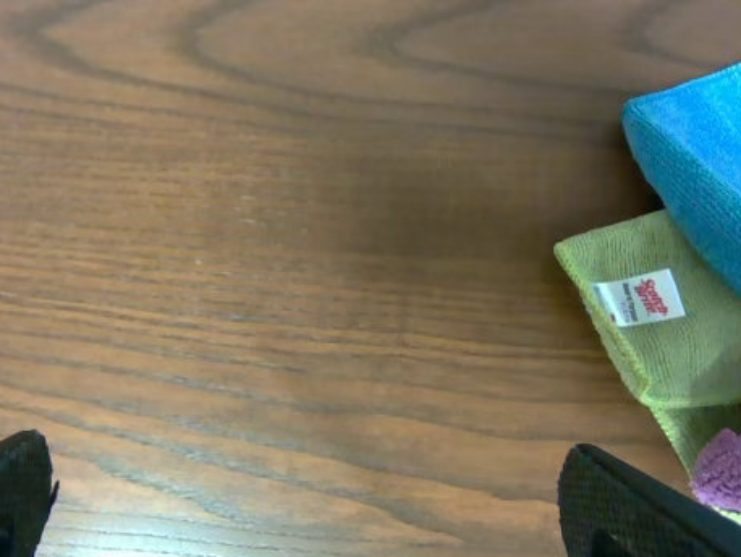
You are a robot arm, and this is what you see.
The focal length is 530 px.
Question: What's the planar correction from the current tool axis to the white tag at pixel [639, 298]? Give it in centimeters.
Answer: right by 14.6 and down by 2.7

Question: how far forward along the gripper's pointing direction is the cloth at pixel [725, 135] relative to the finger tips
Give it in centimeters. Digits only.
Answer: 18.7

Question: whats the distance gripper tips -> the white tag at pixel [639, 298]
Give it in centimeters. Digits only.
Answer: 20.0

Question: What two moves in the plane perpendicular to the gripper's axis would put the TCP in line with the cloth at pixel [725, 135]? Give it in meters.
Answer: right by 0.201 and up by 0.035

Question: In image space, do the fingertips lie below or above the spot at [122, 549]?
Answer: above

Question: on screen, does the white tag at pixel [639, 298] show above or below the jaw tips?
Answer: above

